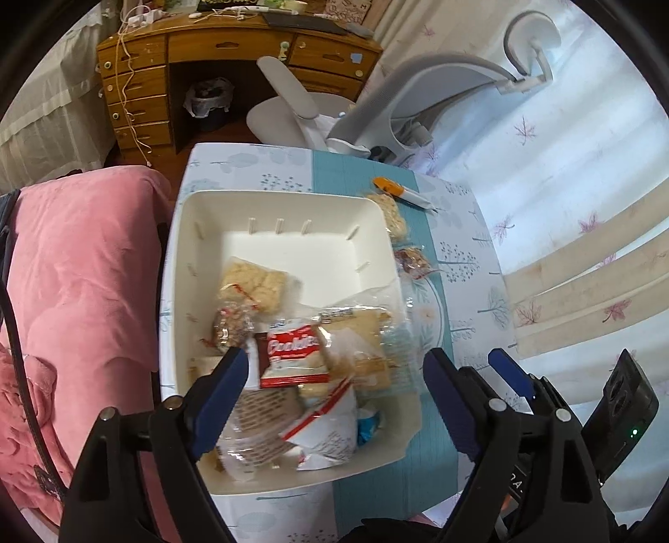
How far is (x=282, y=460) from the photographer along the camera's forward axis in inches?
9.66

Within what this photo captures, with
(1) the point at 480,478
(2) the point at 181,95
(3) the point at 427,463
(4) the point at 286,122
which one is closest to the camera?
(1) the point at 480,478

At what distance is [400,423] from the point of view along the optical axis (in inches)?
10.56

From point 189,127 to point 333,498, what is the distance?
1640 millimetres

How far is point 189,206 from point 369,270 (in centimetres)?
24.5

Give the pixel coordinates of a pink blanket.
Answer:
(84, 272)

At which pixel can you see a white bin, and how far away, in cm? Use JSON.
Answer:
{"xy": [289, 209], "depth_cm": 31.4}

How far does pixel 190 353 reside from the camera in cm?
24.1

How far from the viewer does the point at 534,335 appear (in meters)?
0.427

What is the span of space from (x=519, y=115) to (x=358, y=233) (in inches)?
18.56

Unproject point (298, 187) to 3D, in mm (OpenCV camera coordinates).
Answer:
(-57, -157, 402)

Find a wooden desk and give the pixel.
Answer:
(234, 50)

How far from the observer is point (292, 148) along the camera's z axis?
1.403 ft

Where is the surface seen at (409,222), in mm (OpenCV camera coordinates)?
(142, -113, 457)

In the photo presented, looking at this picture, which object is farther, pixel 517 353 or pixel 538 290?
pixel 517 353

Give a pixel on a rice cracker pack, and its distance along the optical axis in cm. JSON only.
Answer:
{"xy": [255, 284], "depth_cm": 29.7}

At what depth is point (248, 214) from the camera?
31.0cm

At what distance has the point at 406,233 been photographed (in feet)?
1.366

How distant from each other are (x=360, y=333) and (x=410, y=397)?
3.74 inches

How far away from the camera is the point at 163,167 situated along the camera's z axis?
40.13 inches

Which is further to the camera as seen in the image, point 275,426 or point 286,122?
point 286,122
